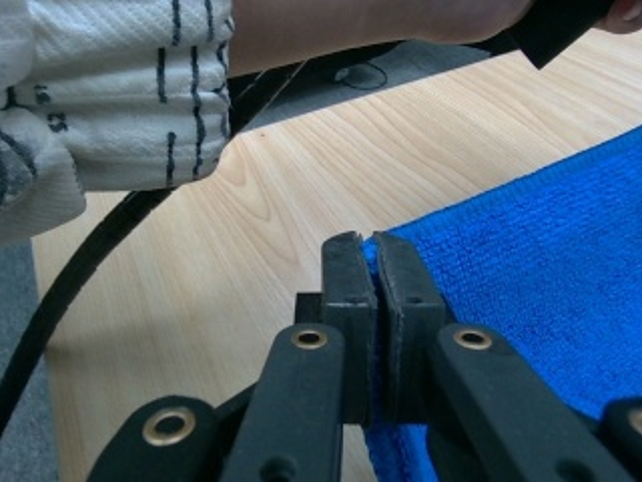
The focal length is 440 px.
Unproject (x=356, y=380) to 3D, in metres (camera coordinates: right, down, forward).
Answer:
(0.006, 0.025, 0.078)

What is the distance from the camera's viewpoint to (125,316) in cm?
21.8

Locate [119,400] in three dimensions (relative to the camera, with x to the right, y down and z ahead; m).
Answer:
(-0.086, 0.069, 0.187)

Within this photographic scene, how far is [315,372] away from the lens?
0.062m

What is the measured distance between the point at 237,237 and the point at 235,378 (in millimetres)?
88

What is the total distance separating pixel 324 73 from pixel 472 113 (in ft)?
4.407

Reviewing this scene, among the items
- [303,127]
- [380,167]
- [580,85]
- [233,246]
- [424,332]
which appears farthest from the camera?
[580,85]

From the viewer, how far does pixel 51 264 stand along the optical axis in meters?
0.243

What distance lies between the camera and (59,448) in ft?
0.572

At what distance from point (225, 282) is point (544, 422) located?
0.642ft

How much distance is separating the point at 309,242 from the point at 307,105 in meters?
1.256

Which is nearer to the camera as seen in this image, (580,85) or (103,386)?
(103,386)

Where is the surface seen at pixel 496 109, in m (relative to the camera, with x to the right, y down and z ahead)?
(0.141, -0.105, 0.346)

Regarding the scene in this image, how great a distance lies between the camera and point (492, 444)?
0.051 metres

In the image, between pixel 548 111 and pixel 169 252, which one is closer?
pixel 169 252

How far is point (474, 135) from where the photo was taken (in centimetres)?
32.0

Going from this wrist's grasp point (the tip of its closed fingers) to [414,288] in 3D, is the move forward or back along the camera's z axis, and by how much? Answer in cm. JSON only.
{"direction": "back", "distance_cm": 3.1}

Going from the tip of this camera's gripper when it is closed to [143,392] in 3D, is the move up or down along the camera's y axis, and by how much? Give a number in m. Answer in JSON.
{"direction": "down", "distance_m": 0.059}

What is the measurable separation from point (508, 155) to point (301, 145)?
0.146 meters

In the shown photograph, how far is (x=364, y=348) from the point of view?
7.8 centimetres

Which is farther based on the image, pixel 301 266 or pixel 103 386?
pixel 301 266

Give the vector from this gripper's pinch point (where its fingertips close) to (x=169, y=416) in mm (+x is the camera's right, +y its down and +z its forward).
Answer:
(-30, 17, -55)

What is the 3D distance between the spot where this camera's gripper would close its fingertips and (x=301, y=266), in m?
0.127

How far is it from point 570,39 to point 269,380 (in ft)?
0.625

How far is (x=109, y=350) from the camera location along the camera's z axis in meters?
0.205

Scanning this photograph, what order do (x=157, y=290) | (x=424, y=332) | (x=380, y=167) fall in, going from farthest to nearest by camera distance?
1. (x=380, y=167)
2. (x=157, y=290)
3. (x=424, y=332)

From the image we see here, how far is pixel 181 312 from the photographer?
0.218 m
